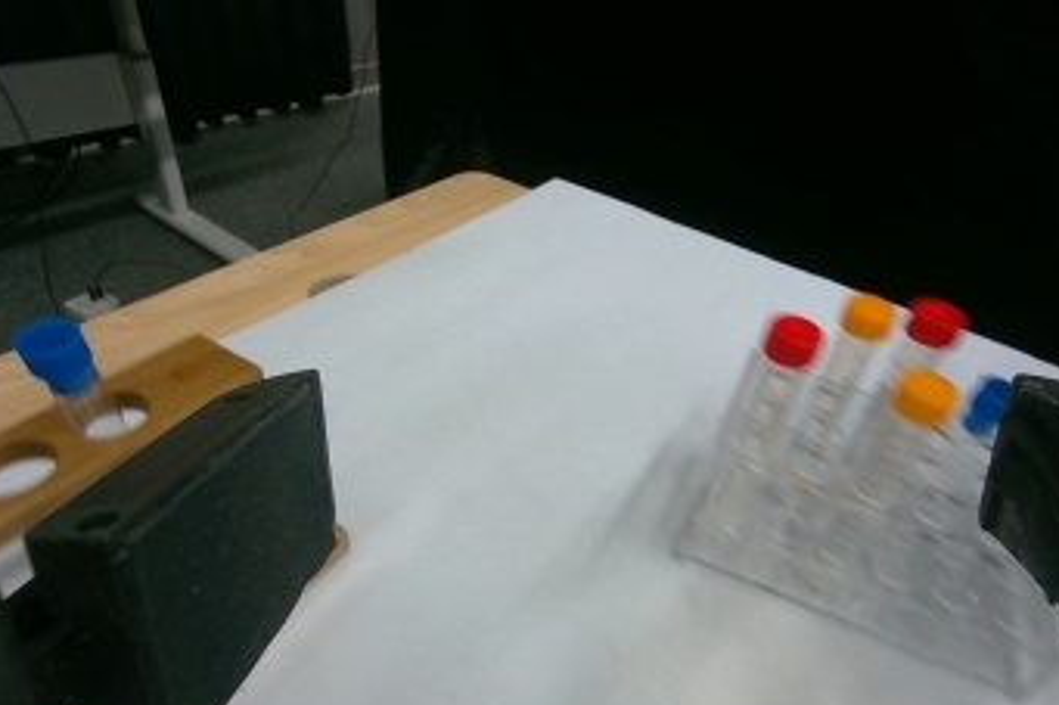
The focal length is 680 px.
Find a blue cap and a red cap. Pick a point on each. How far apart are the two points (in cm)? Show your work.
Blue cap: pixel (51, 346), depth ≈ 18.9 cm
Red cap: pixel (793, 346), depth ≈ 23.8 cm
Gap across the image ≈ 22.4 cm
Depth gap = 23.8 − 18.9 = 4.9 cm
Total distance = √(gap across the image² + depth gap²) = √(22.4² + 4.9²) = 22.9 cm
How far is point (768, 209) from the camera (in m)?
1.104
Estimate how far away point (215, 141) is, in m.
2.064
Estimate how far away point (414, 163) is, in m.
1.513
